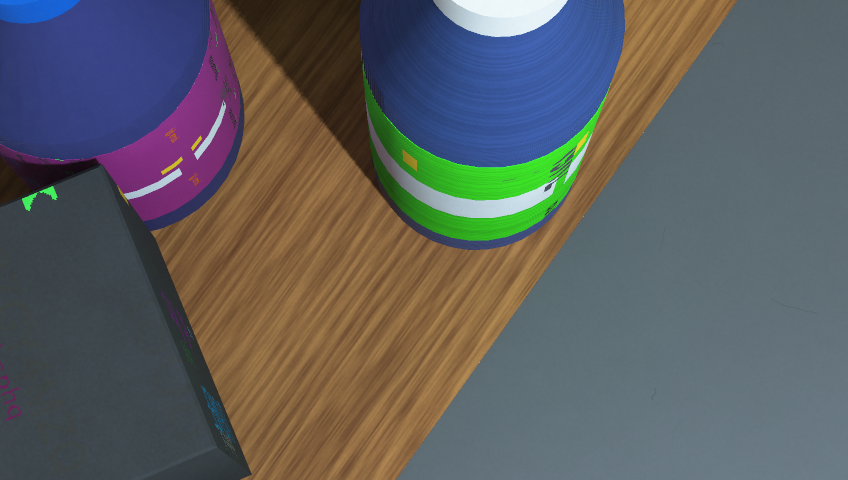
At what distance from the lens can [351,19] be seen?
0.563 metres

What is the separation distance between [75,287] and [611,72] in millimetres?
125

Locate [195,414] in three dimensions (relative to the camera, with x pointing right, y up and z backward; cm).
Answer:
(-4.9, -3.8, -44.7)

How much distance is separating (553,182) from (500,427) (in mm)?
85

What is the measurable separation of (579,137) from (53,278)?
0.390ft

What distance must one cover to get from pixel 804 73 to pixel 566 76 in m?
0.163

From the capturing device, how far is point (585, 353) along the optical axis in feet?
1.803

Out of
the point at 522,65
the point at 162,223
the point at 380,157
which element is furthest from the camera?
the point at 162,223

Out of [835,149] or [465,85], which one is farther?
[835,149]

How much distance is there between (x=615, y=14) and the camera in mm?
430

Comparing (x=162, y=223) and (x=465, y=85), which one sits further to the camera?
(x=162, y=223)

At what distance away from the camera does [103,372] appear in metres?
0.449

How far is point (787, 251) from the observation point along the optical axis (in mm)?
555

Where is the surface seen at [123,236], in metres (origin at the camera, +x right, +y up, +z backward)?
(-0.066, 0.001, -0.454)

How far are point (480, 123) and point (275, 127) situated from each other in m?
0.145

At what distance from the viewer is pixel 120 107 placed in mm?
441

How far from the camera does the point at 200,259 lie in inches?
21.73

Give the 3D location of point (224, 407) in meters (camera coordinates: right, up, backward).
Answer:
(-0.052, -0.044, -0.545)

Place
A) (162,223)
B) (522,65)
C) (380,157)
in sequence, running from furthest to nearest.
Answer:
(162,223) > (380,157) > (522,65)

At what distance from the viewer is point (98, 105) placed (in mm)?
438

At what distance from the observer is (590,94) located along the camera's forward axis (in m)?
0.429

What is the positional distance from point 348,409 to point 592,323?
0.068m

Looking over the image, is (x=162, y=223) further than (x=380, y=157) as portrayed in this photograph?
Yes
